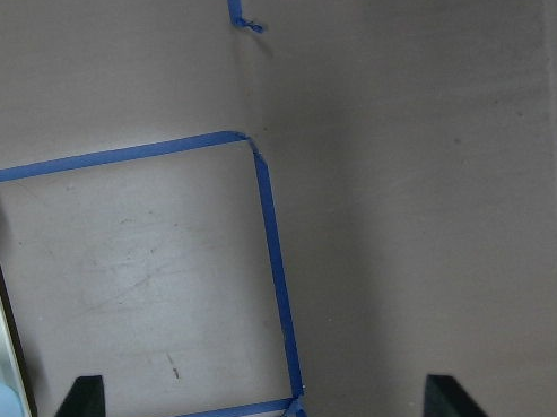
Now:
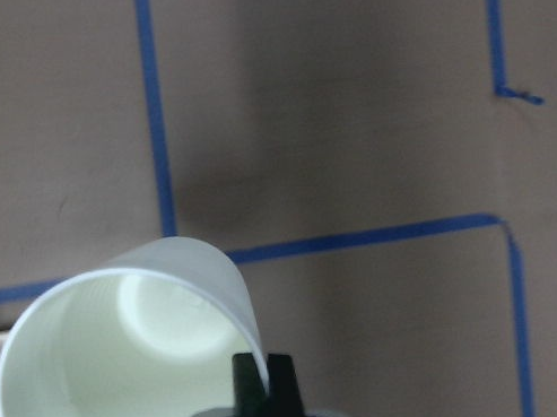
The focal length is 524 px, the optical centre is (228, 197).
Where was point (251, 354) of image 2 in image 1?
on the gripper
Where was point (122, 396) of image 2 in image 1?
out of view
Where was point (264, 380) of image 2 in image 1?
on the gripper
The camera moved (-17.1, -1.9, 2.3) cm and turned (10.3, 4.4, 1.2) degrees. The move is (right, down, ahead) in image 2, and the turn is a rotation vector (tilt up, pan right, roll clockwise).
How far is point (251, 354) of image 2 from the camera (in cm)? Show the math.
In image 1: it moves with the camera, so can't triangulate
Depth by eye ≈ 15.3 cm
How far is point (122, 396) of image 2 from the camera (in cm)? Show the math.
In image 1: out of view, so can't triangulate
Depth by eye ≈ 20.5 cm
